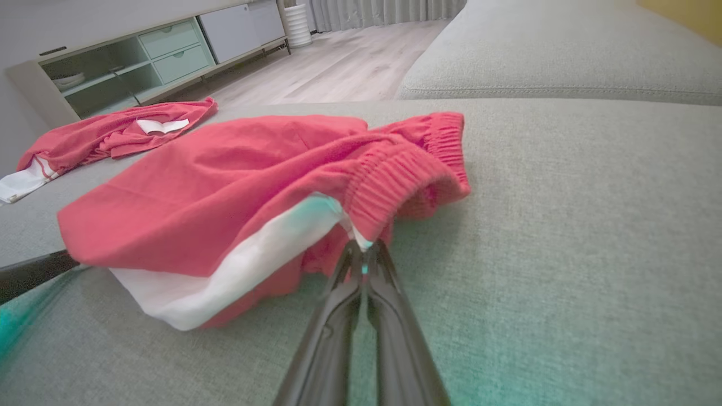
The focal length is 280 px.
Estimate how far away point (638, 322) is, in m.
0.107
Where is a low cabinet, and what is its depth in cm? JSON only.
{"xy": [140, 56], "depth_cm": 163.8}
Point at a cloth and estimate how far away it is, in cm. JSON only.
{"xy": [197, 191], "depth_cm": 15.7}
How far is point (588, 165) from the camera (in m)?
0.178
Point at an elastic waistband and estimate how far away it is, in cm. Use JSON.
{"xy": [395, 186], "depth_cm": 10.2}
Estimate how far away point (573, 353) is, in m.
0.105
